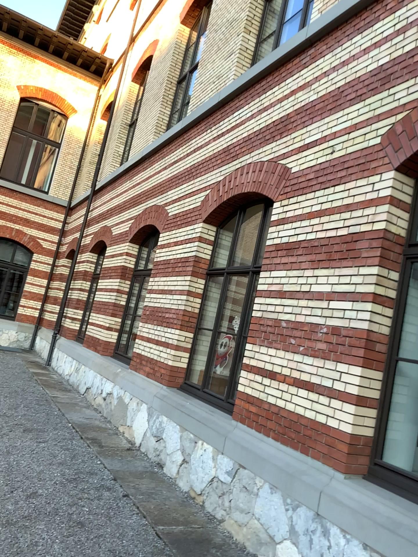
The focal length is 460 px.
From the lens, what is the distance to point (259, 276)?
4887 mm

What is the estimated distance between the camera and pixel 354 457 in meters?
3.36

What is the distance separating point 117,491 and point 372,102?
4311 mm

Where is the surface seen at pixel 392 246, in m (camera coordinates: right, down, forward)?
(1.40, -0.20, 3.51)

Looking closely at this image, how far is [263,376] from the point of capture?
173 inches

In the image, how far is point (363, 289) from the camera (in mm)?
3670

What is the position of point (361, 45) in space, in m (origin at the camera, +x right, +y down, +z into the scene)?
(1.44, -2.13, 4.32)

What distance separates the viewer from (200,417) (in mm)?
4992

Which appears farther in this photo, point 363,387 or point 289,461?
point 289,461

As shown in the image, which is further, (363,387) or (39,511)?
(39,511)

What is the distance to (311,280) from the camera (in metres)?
4.18

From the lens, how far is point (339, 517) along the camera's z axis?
3.13 meters

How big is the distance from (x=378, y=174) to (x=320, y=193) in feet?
2.31

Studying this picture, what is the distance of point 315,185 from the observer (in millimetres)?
4445

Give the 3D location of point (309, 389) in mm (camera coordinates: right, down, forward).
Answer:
(838, 973, 3830)

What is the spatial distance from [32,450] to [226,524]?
227 centimetres

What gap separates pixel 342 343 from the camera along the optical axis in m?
3.70

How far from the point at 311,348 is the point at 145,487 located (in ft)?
7.49

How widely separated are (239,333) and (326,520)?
2087 millimetres

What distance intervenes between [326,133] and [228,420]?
9.91ft
